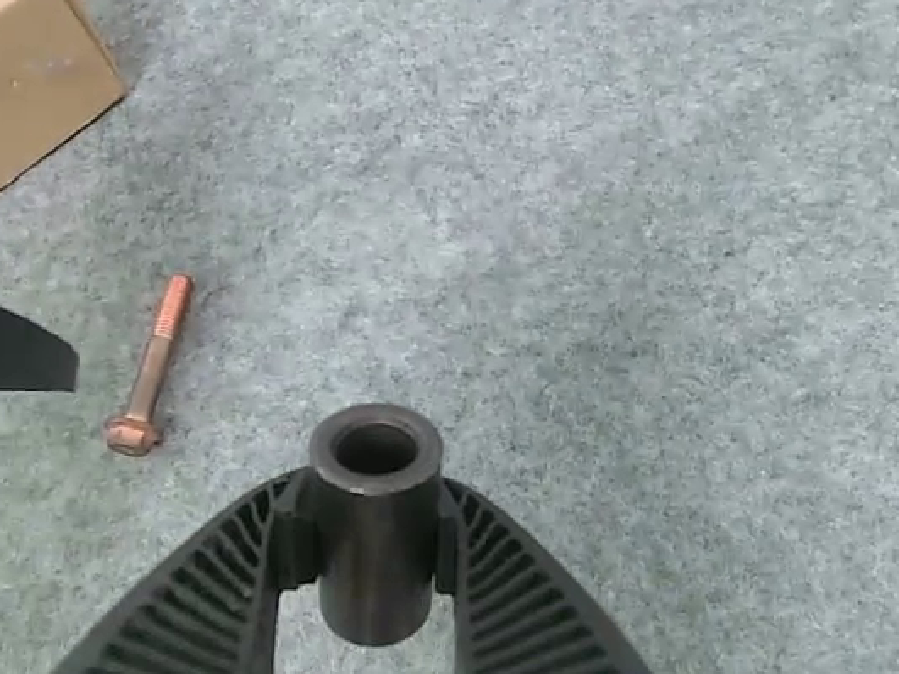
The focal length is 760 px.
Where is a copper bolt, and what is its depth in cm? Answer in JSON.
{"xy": [131, 436], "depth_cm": 28.2}
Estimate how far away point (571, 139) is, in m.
0.318
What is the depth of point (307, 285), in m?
0.308
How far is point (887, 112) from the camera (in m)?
0.307
